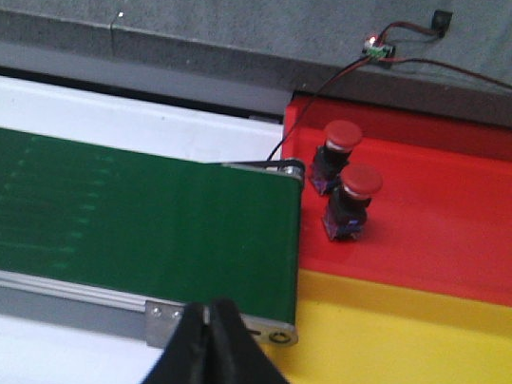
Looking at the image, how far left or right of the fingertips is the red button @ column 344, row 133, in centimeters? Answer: Best guess: 13.4 centimeters right.
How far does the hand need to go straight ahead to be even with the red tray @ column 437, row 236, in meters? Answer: Something like 0.355 meters.
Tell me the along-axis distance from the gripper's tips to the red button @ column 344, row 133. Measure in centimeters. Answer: Roughly 37.0 centimeters.
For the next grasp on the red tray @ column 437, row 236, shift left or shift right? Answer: Confirmed: right.
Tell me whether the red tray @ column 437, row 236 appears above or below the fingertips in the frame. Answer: In the frame, the red tray @ column 437, row 236 is above the fingertips.
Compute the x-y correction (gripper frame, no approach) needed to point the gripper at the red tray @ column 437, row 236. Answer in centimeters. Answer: It's 23.7 centimeters right and 12.7 centimeters down in the gripper's frame.
